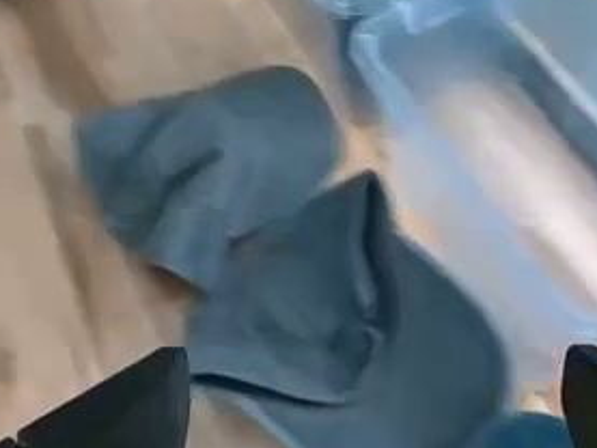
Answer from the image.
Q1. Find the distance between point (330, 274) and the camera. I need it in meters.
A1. 0.501 m

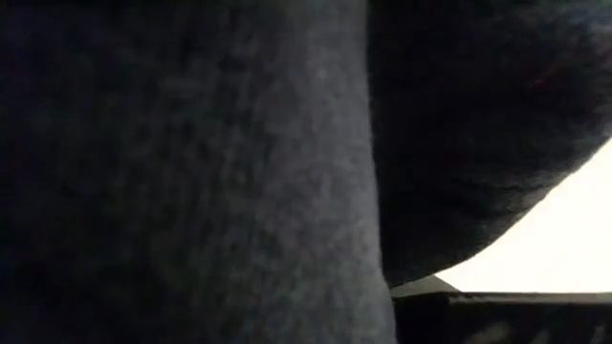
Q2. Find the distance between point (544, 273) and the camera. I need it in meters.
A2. 0.270 m

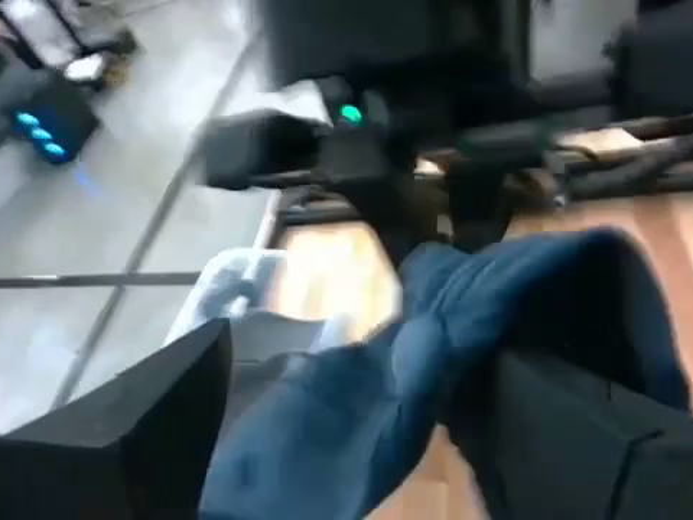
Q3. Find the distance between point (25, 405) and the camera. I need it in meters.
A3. 1.808 m

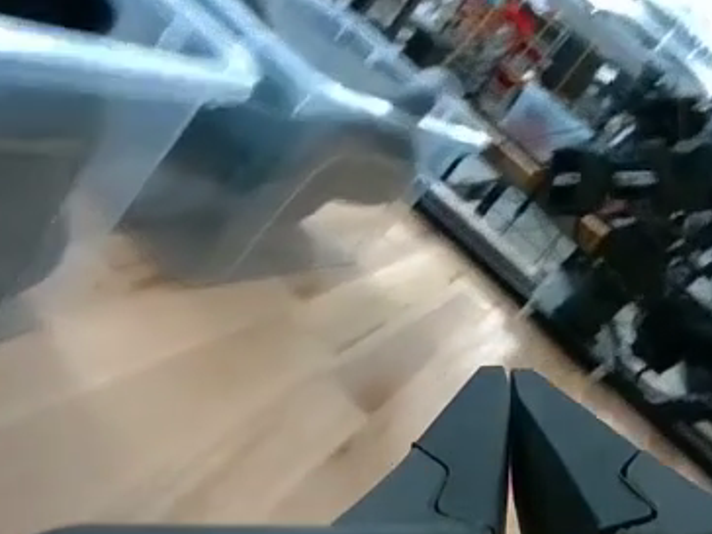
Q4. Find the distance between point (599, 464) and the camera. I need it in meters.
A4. 0.067 m

